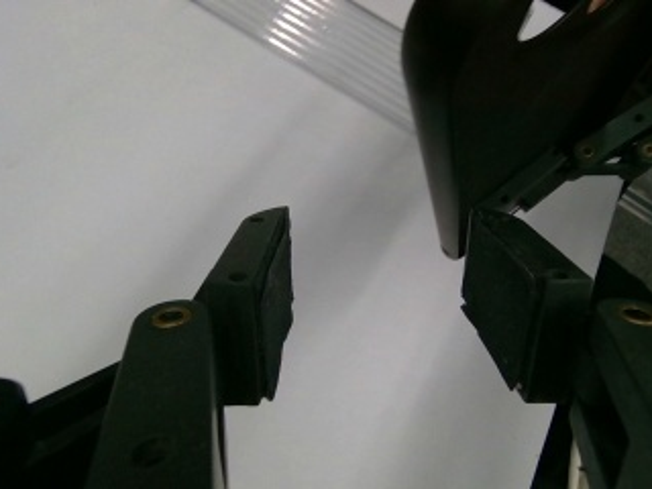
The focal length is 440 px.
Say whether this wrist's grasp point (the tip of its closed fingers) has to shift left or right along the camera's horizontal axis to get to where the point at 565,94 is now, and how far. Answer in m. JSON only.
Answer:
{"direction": "right", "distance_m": 0.054}

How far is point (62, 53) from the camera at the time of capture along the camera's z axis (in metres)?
0.309

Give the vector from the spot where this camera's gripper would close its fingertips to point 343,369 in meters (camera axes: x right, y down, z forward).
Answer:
(-0.006, 0.070, 0.143)

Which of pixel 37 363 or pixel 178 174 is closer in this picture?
pixel 37 363

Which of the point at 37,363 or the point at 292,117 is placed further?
the point at 292,117

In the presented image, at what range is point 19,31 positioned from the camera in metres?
0.310

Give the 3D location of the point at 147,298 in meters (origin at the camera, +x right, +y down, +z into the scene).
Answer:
(-0.099, 0.030, 0.252)

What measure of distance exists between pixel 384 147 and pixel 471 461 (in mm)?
213

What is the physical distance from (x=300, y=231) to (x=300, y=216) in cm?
1.0

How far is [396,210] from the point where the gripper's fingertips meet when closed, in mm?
197

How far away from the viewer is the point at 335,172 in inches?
12.11

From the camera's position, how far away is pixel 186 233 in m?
0.272

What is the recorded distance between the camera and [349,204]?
29.9cm

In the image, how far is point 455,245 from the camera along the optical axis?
7.02 inches

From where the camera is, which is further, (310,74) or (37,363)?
(310,74)

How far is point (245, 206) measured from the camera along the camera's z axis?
0.286 metres

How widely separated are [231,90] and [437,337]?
0.222 m

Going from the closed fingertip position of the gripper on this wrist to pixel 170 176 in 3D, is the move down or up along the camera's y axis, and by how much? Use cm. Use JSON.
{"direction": "up", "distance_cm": 4.5}

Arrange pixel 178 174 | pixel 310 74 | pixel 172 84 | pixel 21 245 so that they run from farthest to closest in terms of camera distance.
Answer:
pixel 310 74 > pixel 172 84 > pixel 178 174 > pixel 21 245

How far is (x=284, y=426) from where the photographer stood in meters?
0.236

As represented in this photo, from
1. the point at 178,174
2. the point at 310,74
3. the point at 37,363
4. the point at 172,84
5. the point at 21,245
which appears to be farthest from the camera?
the point at 310,74

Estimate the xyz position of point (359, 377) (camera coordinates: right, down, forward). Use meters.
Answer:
(0.020, 0.077, 0.253)

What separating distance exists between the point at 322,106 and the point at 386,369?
19.3cm

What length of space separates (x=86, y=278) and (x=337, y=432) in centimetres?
16.2

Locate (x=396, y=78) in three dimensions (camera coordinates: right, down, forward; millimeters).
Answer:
(57, -134, 352)

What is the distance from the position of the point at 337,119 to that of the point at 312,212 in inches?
3.23

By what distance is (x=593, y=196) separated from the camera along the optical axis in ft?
1.118
